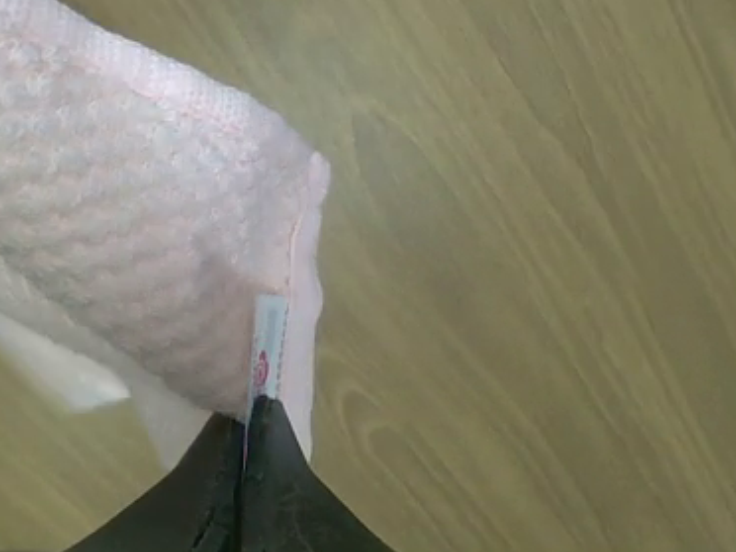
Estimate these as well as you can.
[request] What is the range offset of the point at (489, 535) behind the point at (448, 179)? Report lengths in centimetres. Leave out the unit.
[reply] 6.8
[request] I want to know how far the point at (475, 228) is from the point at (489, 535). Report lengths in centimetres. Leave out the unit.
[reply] 16.2
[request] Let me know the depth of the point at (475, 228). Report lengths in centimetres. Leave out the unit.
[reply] 33.9
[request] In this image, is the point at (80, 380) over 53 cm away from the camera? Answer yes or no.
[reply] No
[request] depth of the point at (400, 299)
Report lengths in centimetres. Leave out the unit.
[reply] 33.7
